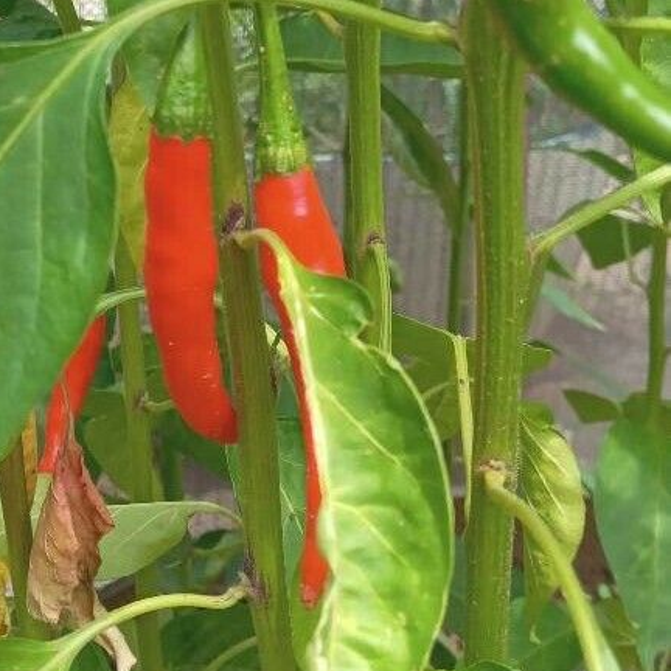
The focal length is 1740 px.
the curved red pepper near [317, 255] overall length ... 9.8 cm
the curved red pepper near [317, 255] aperture needed ... 1.8 cm
